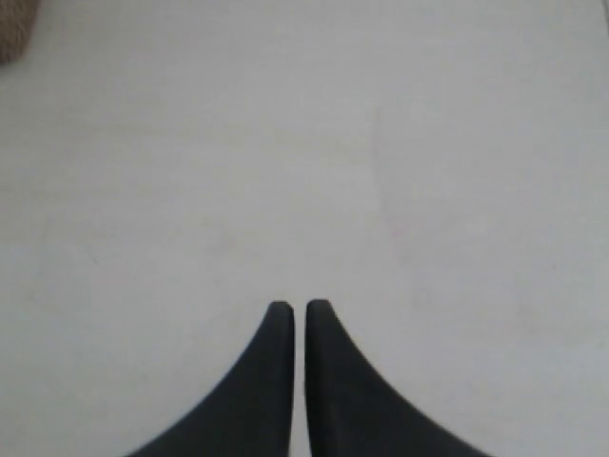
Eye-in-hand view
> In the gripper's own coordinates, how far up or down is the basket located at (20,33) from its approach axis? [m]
0.071 meters up
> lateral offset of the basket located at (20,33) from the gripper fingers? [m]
0.227 meters left
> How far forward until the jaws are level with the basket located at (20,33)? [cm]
31.4 centimeters
